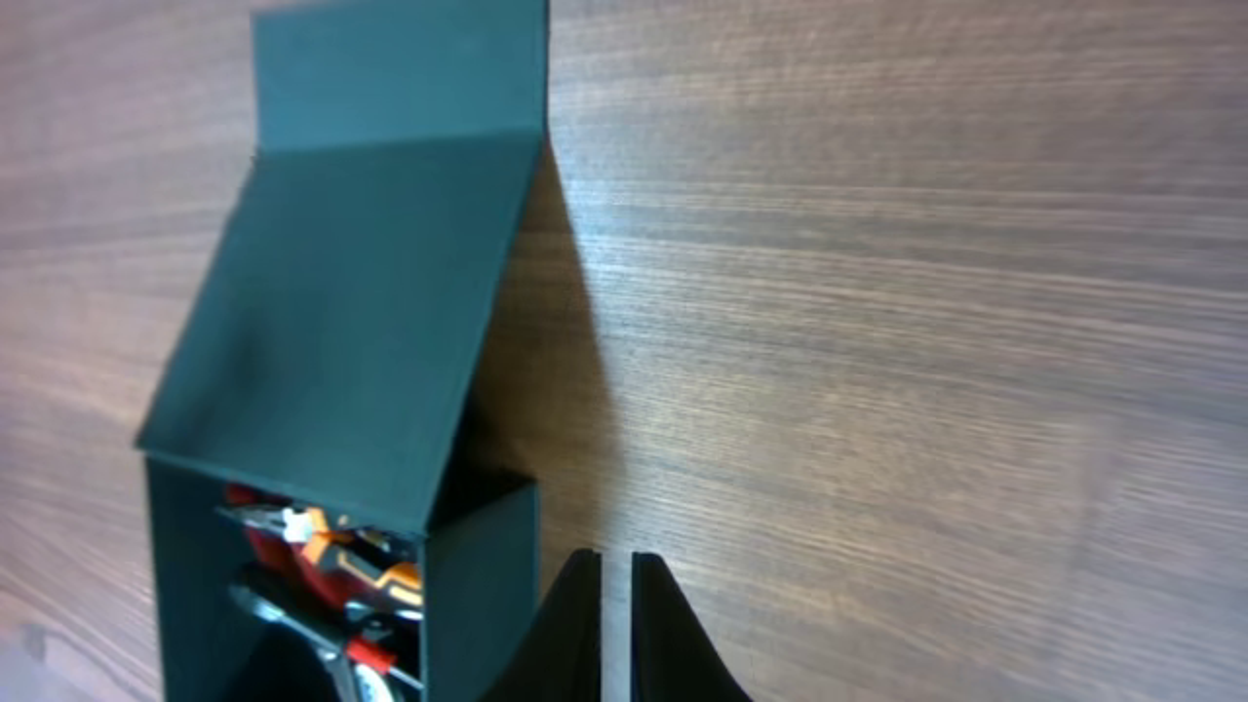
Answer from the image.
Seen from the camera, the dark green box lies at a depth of 11 inches.
